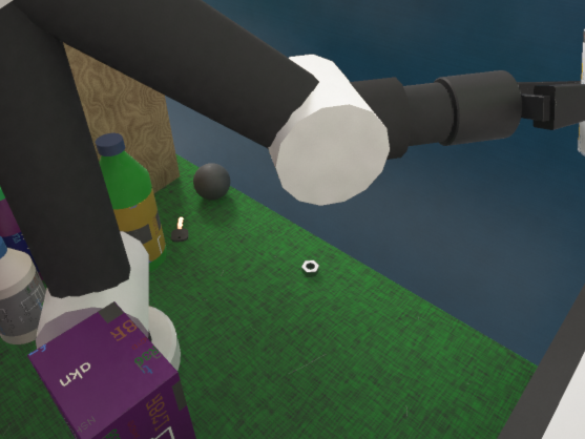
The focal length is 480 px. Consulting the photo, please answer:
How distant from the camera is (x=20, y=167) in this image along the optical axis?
31.7 cm

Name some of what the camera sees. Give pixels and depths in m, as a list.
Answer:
- bottle (131,196): 0.555 m

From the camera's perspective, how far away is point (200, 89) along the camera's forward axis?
1.049ft

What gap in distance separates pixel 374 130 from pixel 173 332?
0.31 metres

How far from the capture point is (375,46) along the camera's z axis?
854 mm

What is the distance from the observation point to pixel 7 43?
269mm

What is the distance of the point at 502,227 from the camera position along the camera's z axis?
0.87 metres

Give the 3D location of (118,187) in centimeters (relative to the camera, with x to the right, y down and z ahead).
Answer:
(-19.9, -3.7, 54.5)

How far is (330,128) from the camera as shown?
350 millimetres

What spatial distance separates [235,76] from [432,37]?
0.56m

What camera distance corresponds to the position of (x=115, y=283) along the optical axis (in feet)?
1.36

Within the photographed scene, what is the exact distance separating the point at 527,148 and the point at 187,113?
0.97 m

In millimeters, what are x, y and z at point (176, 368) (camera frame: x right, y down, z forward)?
(-122, 155, 515)

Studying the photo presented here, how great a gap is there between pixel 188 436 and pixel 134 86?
465 mm

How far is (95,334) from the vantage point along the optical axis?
34.7 centimetres
